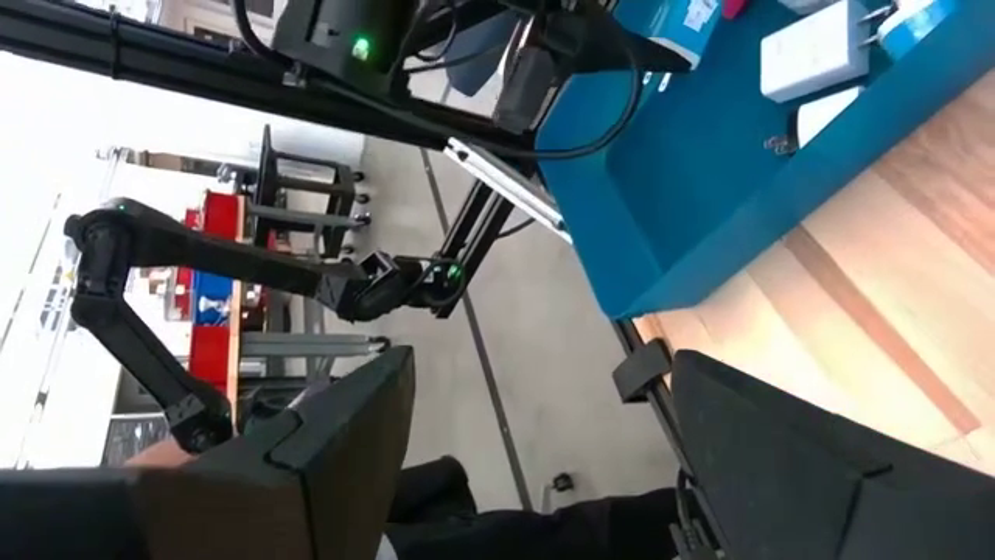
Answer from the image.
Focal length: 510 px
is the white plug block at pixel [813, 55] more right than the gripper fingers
yep

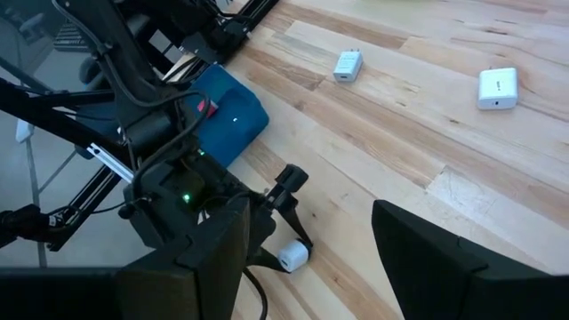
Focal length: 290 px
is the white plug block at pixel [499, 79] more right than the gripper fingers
yep

